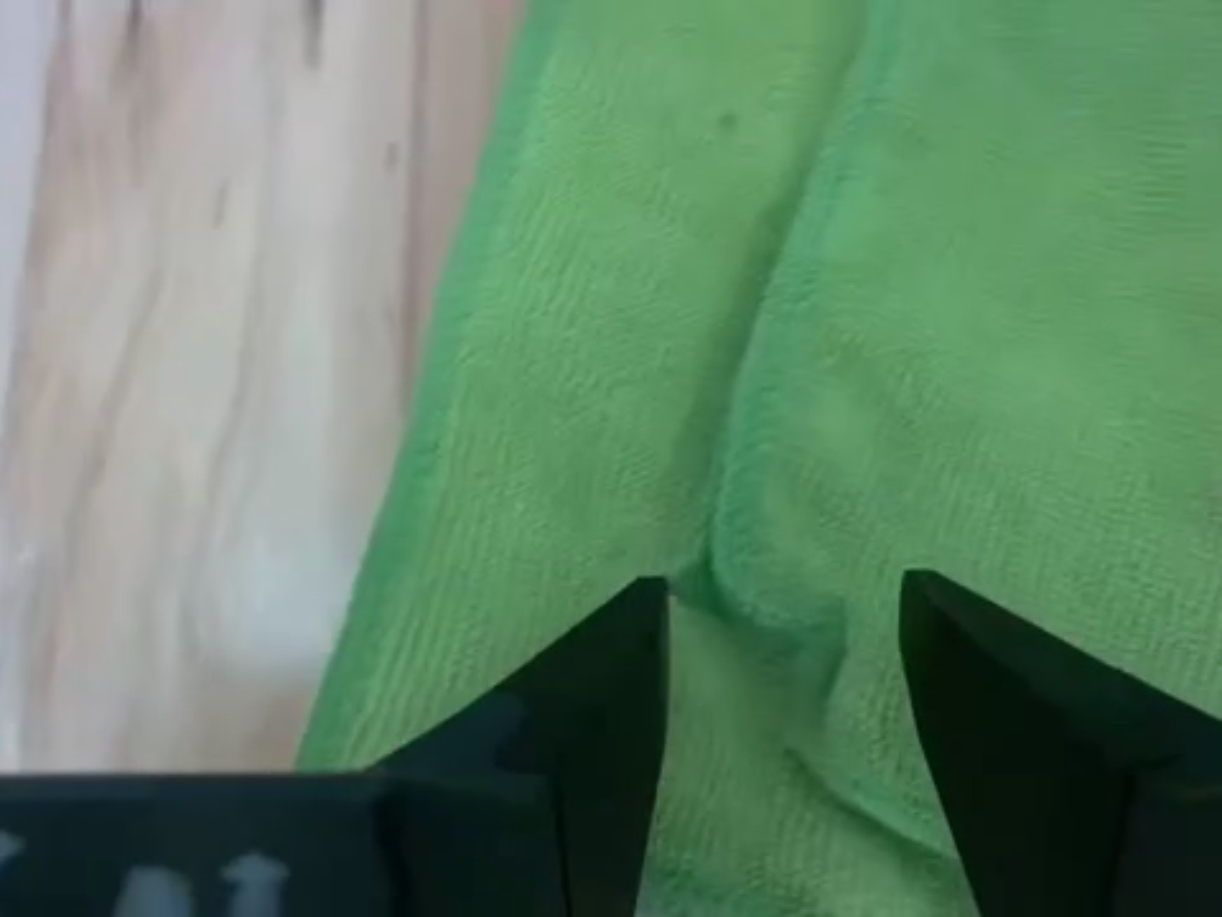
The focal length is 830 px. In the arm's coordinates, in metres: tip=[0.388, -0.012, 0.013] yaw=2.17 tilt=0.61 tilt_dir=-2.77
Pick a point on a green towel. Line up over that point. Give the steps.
Green towel: pixel (994, 291)
Spot straight below the gripper: (766, 615)
Offset right in the image ≈ 0.038 m
Offset up in the image ≈ 0.052 m
Image right, in the arm's axes = (cos(yaw), sin(yaw)) = (cos(2.17), sin(2.17)) = (-0.564, 0.826)
Image up, in the arm's axes = (-sin(yaw), cos(yaw)) = (-0.826, -0.564)
Move = offset right × image right + offset up × image up = 0.038 × (-0.564, 0.826) + 0.052 × (-0.826, -0.564) = (-0.064, 0.002) m
Target = tip + move = (0.388, -0.012) + (-0.064, 0.002) = (0.324, -0.010) m
Distance to move = √((-0.064)² + 0.002²) = 0.064 m
Lined up before the move (within 0.02 m)? 0.064 ≥ 0.02, so no
